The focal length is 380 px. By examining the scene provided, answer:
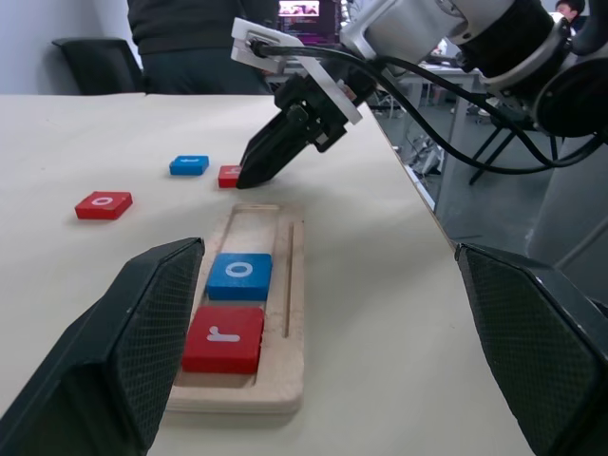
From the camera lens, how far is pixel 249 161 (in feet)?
0.991

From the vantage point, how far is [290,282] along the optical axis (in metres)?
0.195

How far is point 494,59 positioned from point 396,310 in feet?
0.673

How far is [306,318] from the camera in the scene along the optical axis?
18.0cm

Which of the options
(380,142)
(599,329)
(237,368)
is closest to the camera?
(599,329)

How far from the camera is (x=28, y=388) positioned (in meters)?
0.055

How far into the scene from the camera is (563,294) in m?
0.067

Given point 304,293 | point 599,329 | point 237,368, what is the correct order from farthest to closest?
point 304,293 → point 237,368 → point 599,329

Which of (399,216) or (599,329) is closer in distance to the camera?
(599,329)

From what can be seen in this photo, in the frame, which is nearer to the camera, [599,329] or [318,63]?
[599,329]

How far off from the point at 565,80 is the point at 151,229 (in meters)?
0.308

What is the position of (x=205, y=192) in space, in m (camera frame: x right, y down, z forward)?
(-0.080, -0.033, 0.308)

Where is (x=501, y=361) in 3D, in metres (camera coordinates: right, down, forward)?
(0.043, 0.028, 0.080)

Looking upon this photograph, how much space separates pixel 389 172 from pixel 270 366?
247 mm

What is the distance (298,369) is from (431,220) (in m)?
0.168

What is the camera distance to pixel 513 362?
7.5 cm

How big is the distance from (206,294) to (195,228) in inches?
3.15

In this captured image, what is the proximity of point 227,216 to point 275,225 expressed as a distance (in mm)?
35

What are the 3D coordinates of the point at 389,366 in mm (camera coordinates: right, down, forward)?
(37, 56, 156)

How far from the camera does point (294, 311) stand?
17.4cm

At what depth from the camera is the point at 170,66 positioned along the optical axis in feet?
3.033

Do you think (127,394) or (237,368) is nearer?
(127,394)

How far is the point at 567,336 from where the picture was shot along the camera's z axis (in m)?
0.061
